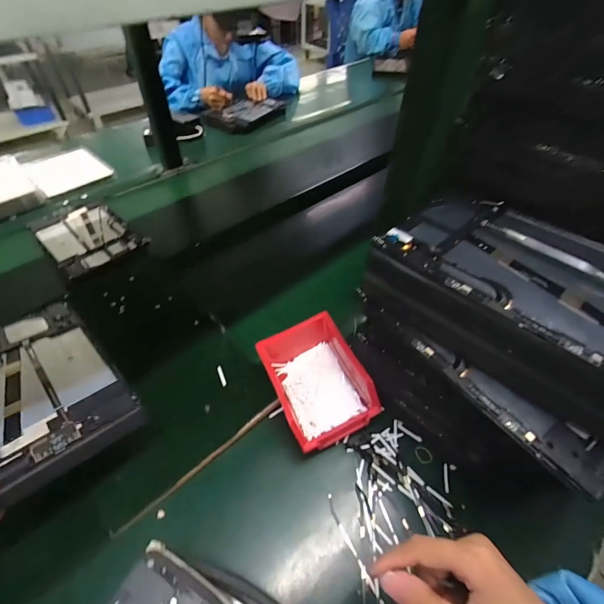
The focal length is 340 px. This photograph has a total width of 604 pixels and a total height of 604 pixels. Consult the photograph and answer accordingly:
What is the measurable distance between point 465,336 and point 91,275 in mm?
615

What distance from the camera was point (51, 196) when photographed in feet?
2.725

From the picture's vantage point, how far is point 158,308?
56.1 centimetres

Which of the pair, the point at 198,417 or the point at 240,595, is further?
the point at 198,417

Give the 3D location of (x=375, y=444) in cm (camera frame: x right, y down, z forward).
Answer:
(9.3, 17.9, 43.1)

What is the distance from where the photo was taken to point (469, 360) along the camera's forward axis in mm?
297

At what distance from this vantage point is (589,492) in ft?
0.748

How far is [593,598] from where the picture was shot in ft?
0.772

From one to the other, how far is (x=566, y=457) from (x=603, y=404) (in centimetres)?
4.5

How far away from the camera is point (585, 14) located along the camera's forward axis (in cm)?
26.6

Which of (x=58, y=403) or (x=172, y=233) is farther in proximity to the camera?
(x=172, y=233)

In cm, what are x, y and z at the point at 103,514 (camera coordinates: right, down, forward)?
(-22.0, 23.5, 37.8)

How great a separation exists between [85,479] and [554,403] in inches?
18.41

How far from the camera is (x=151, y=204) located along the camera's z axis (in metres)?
0.883

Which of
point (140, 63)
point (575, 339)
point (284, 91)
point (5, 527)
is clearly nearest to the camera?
point (575, 339)

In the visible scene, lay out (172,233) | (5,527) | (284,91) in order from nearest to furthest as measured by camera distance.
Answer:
(5,527) < (172,233) < (284,91)

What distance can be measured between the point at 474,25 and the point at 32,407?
537 mm

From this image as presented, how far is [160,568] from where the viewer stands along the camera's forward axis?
10.68 inches

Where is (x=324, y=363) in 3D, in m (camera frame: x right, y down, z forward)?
(0.031, 0.087, 0.486)

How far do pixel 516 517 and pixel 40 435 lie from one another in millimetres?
521

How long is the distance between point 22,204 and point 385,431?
89.1 cm

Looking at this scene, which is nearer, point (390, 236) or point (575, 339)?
point (575, 339)

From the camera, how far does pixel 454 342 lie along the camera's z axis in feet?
0.992
